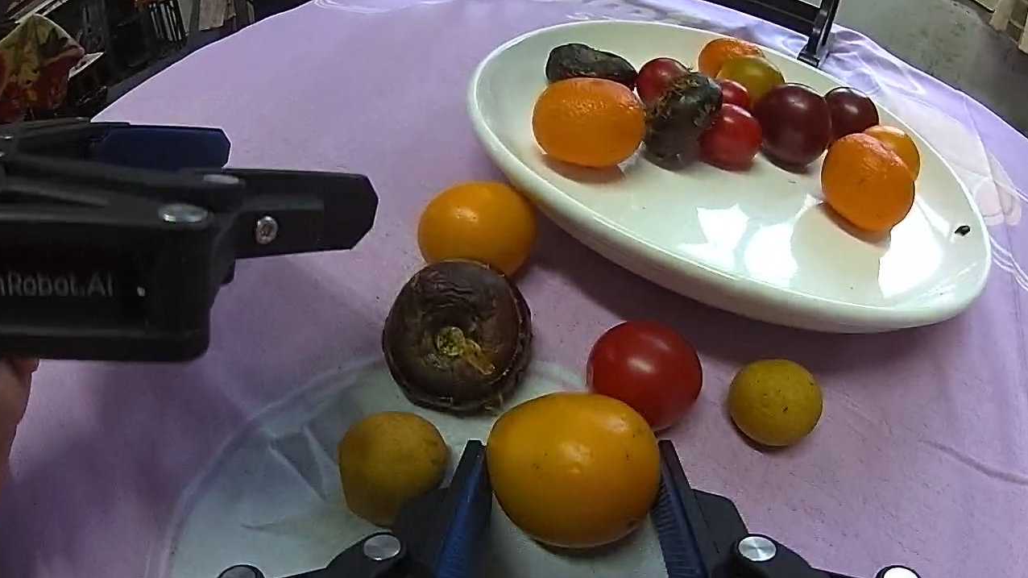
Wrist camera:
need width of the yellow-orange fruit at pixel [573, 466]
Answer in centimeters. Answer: Around 3.8 centimeters
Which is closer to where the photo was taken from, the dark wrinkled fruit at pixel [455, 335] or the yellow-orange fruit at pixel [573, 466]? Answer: The yellow-orange fruit
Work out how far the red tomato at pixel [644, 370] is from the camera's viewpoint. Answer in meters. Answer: Around 0.123 meters
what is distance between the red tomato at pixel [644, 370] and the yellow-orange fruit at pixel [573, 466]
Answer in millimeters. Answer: Around 36 millimeters
